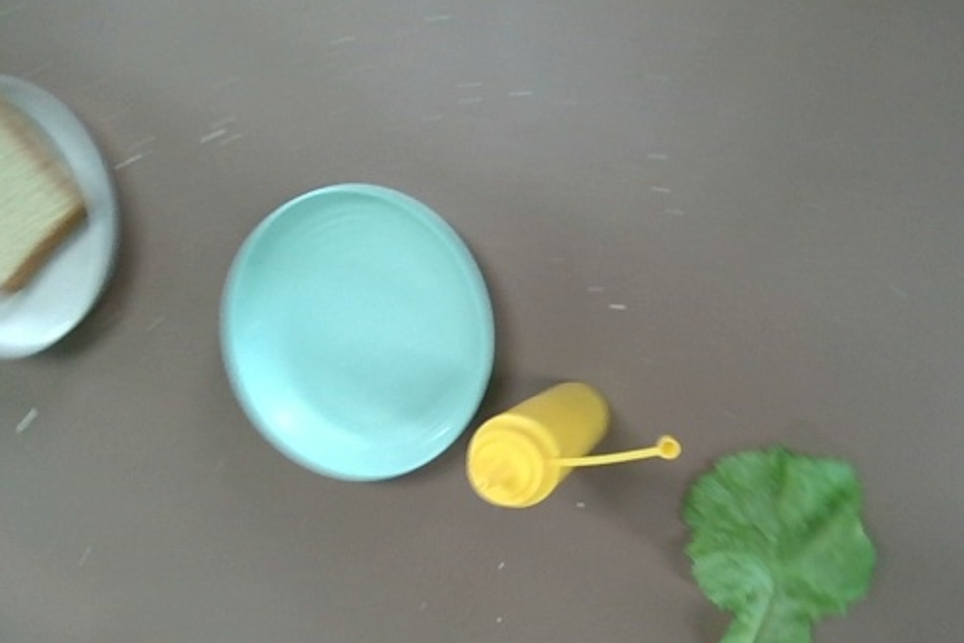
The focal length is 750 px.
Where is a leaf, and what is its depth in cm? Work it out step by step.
Pixel: (780, 549)
Opposite edges: (695, 579), (866, 539)
Span in pixels = sqrt((866 - 695)^2 + (579 - 539)^2) = 176 px
True span: about 10.7 cm
Depth = focal length * true span / span in pixels = 750 * 10.7 / 176 = 45.6 cm
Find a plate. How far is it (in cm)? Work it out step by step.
Pixel: (356, 308)
Opposite edges: (357, 185), (357, 480)
Span in pixels = 480 - 185 = 295 px
True span: about 20.0 cm
Depth = focal length * true span / span in pixels = 750 * 20.0 / 295 = 50.8 cm
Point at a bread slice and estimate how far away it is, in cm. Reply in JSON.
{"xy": [2, 203], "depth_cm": 55.5}
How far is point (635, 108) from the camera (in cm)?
45.7
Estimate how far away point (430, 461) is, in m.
0.54
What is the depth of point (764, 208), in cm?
44.9
